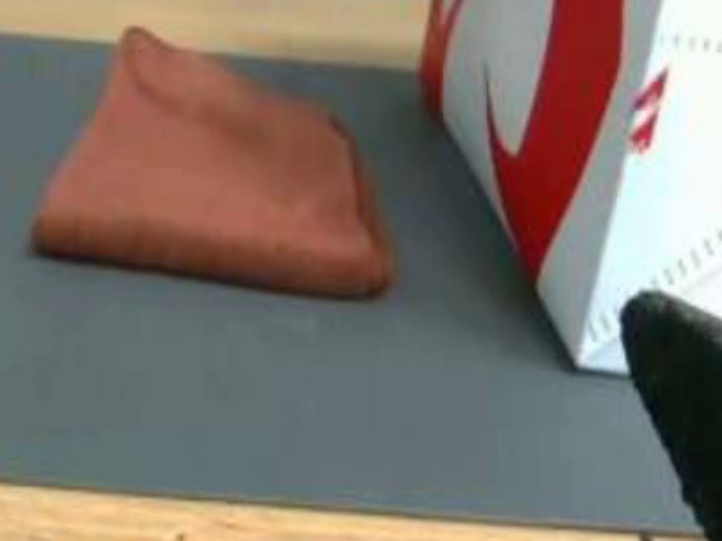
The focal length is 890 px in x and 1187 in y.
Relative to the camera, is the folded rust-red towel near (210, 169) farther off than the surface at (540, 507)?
yes
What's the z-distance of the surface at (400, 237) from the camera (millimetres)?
About 423 mm from the camera.
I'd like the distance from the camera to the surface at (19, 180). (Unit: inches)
15.9 in or so.
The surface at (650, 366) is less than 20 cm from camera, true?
yes
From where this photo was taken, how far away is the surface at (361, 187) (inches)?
Maybe 17.0 in.
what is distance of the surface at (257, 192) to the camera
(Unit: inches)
15.6 in.
